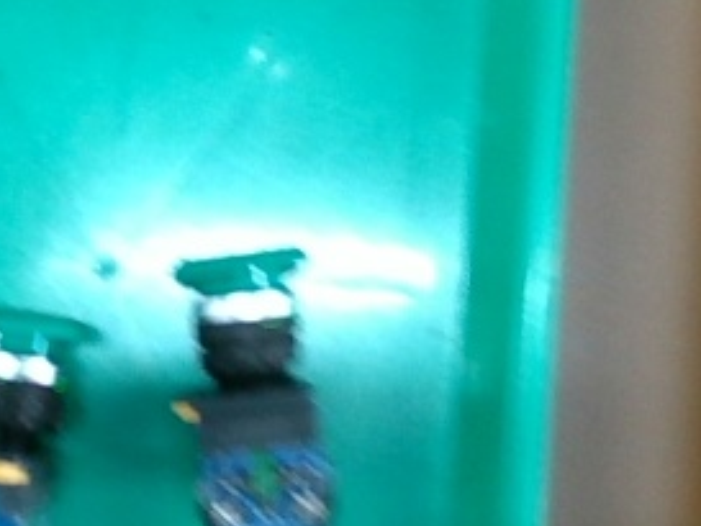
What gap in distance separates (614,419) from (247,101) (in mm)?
143

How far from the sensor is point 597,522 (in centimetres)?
30.0

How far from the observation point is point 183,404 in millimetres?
267

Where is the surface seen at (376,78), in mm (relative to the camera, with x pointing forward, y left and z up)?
(302, -7, 56)

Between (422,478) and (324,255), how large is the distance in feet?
0.233

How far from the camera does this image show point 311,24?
301mm

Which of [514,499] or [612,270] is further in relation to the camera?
[612,270]

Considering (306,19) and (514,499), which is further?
(306,19)

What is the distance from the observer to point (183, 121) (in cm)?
29.5

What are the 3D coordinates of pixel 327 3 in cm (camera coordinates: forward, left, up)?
(30.2, 0.7, 7.9)

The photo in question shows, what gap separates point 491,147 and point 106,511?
15.5cm

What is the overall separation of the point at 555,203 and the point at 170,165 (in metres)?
0.111

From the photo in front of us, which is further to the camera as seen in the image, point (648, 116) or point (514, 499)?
point (648, 116)

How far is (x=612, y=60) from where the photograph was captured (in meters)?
0.310

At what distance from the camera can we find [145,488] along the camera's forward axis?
28.7 centimetres

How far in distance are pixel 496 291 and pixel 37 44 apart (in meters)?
0.155

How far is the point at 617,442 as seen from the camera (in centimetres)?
30.2

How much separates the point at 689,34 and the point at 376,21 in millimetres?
94

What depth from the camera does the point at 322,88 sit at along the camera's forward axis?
30.0 centimetres

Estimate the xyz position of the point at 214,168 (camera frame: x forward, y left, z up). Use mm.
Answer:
(295, 41, 29)

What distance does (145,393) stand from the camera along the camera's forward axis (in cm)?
28.9
